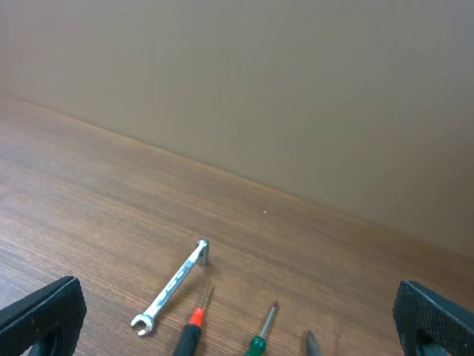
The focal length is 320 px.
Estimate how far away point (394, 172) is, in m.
0.579
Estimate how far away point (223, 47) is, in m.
0.579
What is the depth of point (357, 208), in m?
0.622
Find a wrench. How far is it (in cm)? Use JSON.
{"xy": [173, 285], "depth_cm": 32.7}
